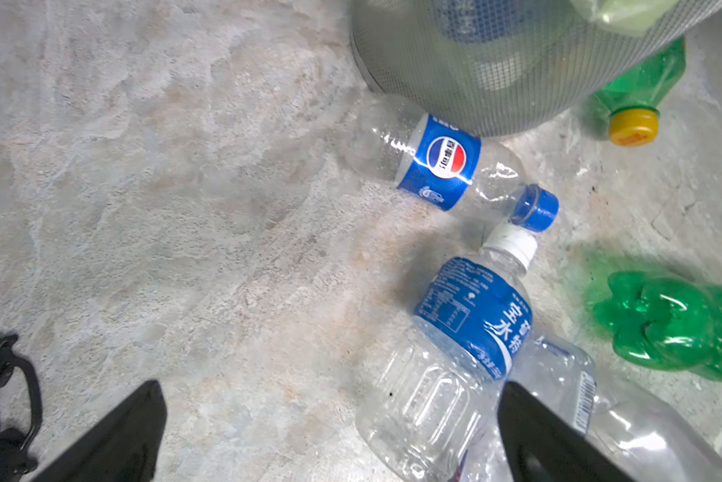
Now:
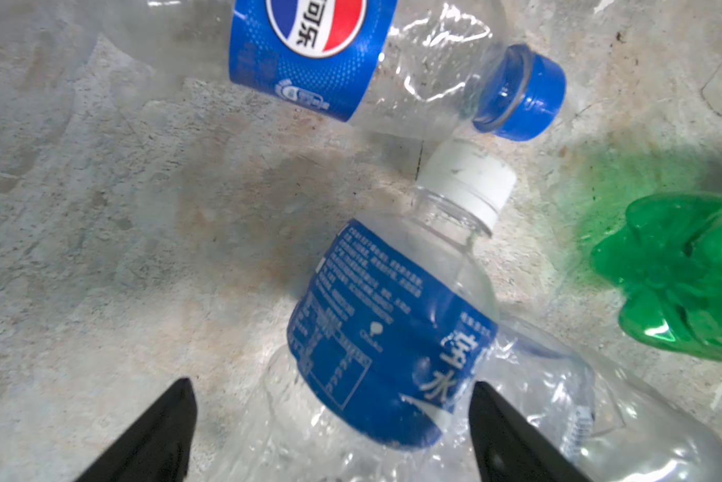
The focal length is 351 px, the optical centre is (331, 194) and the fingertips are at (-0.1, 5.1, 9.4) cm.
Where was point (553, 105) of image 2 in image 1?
[553, 213]
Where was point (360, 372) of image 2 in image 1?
[464, 316]
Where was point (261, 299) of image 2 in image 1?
[389, 309]
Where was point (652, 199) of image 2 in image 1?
[622, 271]
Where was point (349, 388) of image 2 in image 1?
[458, 323]
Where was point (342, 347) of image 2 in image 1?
[453, 305]
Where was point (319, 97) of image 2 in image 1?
[440, 195]
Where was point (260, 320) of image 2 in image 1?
[388, 322]
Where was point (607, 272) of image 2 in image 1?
[603, 320]
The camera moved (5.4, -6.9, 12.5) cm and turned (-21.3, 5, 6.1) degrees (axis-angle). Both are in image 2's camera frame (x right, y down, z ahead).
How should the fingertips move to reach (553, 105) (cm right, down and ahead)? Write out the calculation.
Match in image 1: (553, 213)
Lens distortion: small, but non-square pixels can throw off triangulation
Depth by eye ~ 12.4 cm
Right of the camera ~ 7.9 cm
Down from the camera ~ -2.9 cm
From the fingertips = (right, down, depth) - fingertips = (7.9, -2.9, 12.4) - (-0.1, 5.1, 9.4) = (8.0, -8.0, 3.0) cm
Between the fingers? no
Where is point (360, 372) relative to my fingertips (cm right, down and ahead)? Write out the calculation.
Match in image 1: (464, 316)
Lens distortion: small
Corrected for the turn = (464, 316) rotated by (21.3, -5, -6.1) degrees = (429, 168)
Parallax in y = 168 - 372 = -204 px
Pixels from centre = 168 - 194 = -26 px
Depth = (focal length * move down - pixels from centre * move ahead) / parallax = (351 * (-6.9) - (-26) * 12.5) / (-204) = (-2421.9 - (-325)) / (-204) = -2096.9 / (-204) = 10.3 cm
Right of the camera ~ 0.9 cm
Down from the camera ~ 4.9 cm
From the fingertips = (right, down, depth) - fingertips = (0.9, 4.9, 10.3) - (-0.1, 5.1, 9.4) = (1.0, -0.2, 0.9) cm
Between the fingers? maybe
